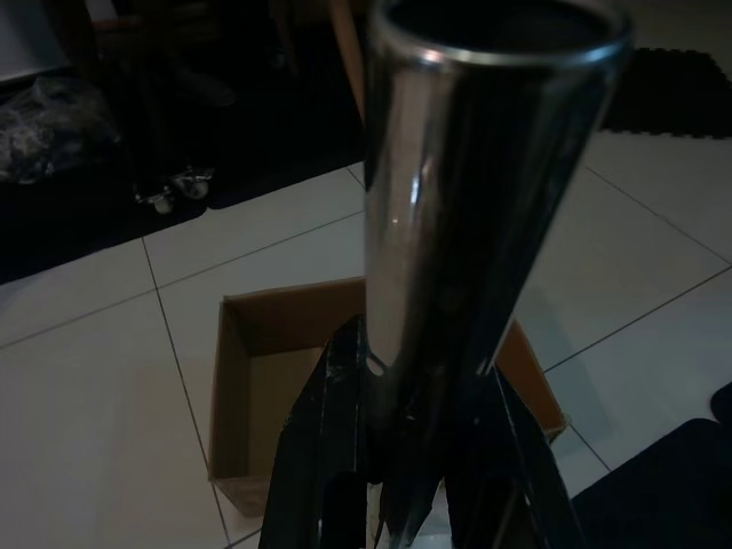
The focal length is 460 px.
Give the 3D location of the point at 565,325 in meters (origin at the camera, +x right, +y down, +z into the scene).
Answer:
(0.351, 0.092, 0.797)

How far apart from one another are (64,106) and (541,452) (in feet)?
4.64

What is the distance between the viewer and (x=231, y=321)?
674 millimetres

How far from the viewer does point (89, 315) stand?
0.85m

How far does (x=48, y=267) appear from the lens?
0.94 metres

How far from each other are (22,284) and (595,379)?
1.10 meters

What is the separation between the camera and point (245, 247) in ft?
3.13

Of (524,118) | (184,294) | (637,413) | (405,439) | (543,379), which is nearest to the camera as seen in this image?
(524,118)

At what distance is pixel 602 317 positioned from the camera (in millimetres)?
804

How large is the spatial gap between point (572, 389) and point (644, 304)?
23.9 cm

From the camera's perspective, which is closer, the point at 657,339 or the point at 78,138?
the point at 657,339

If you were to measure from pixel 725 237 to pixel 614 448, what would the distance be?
548 mm

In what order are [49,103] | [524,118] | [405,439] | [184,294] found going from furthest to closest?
1. [49,103]
2. [184,294]
3. [405,439]
4. [524,118]

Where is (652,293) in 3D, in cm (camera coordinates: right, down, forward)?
(52.9, 3.8, 83.2)

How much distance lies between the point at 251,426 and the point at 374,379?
0.69 m

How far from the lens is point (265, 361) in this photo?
29.76 inches

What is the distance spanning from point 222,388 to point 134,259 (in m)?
0.51

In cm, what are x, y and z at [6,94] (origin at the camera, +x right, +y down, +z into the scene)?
(-103.9, -51.3, 128.6)

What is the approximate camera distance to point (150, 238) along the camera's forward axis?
98.7cm

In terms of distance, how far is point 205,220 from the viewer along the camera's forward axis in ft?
3.35

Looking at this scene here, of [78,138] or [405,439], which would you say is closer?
[405,439]

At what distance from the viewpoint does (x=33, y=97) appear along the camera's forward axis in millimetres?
1114

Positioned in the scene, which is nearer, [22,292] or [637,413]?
[637,413]
